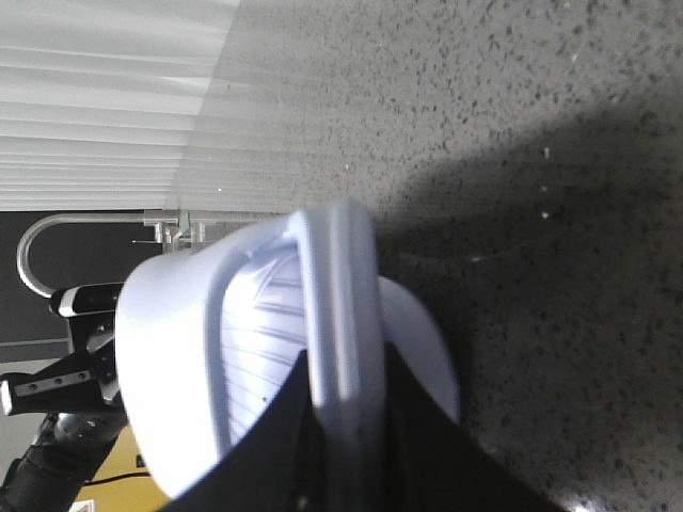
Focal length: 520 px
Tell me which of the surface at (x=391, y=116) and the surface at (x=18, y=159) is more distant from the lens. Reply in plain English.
Looks like the surface at (x=18, y=159).
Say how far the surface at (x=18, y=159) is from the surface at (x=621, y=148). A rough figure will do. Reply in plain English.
About 122 cm.
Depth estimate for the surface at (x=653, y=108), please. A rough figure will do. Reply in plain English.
Its depth is about 12 cm.
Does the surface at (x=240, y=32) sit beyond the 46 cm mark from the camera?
yes
